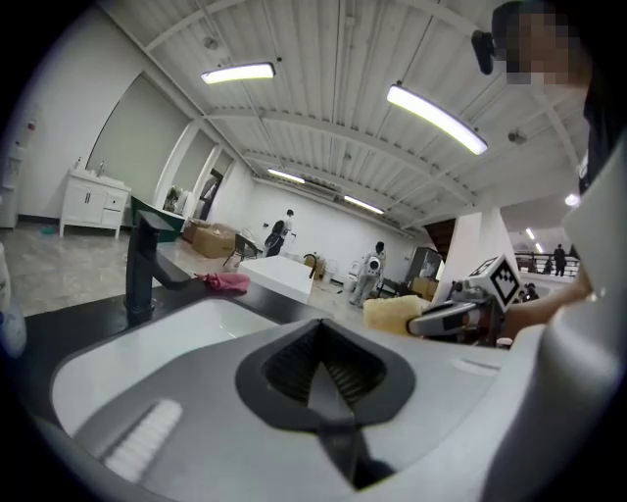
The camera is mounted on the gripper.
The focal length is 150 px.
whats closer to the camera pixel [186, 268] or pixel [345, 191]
pixel [186, 268]

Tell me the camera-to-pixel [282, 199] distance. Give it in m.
4.67 m

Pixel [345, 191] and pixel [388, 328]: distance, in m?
4.52 m

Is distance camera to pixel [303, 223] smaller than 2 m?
no

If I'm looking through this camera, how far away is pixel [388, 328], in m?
0.19 m

